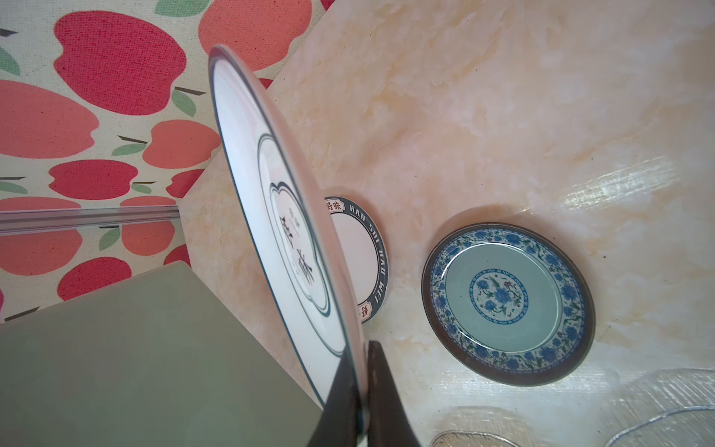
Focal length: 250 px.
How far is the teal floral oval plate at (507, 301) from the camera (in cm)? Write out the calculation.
Physical size ≈ 14.8 cm
Edges: (464, 363), (553, 244)
Size in the image = √((553 − 464)² + (363 − 244)²) = 149 px
Depth = focal length × physical size / size in the image = 250 × 14.8 / 149 = 24.8 cm
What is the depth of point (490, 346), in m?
0.267
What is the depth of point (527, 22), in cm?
23.5
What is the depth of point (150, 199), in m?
0.723
